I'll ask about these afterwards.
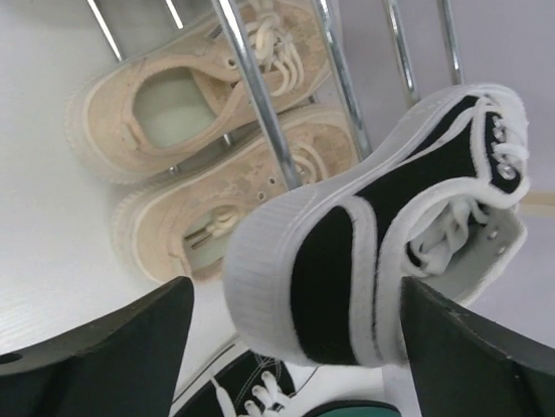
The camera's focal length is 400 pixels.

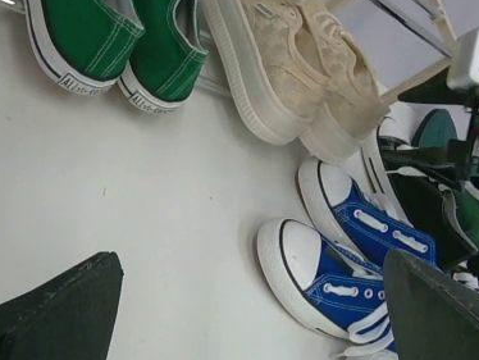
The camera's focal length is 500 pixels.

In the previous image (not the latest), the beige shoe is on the left.
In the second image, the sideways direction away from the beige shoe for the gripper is left.
